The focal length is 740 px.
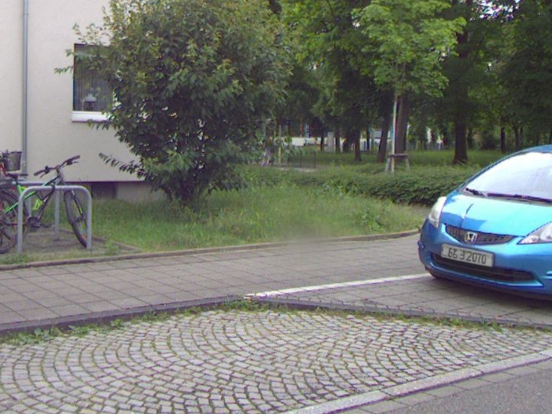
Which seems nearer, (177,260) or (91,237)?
(177,260)

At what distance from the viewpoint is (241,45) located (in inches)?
425

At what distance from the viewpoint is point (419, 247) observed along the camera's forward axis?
829 centimetres

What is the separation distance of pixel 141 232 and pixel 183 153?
144cm

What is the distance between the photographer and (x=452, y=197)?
8252mm

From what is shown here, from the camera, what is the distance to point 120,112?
10.6 m

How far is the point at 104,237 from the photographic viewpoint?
8.52m

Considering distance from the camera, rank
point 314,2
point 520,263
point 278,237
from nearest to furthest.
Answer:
point 520,263 → point 278,237 → point 314,2

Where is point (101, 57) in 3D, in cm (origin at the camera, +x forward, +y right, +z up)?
(1136, -275, 228)

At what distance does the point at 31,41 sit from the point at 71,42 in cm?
96

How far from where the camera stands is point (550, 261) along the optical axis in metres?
7.49

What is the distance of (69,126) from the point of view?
13428mm

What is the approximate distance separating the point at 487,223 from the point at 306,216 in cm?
372

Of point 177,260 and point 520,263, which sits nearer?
point 520,263

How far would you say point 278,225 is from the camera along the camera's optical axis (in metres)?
10.6

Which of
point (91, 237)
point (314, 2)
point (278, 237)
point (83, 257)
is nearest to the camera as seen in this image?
point (83, 257)

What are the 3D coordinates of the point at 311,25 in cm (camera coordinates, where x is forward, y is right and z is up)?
(4353, 199, 1009)

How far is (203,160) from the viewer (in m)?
11.6

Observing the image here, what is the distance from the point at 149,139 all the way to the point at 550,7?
82.1 ft

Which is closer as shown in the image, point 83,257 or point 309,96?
point 83,257

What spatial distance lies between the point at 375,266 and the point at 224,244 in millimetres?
1897

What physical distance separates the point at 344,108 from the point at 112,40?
3551cm

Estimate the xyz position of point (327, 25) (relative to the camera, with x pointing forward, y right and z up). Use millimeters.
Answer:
(38120, 2499, 8835)
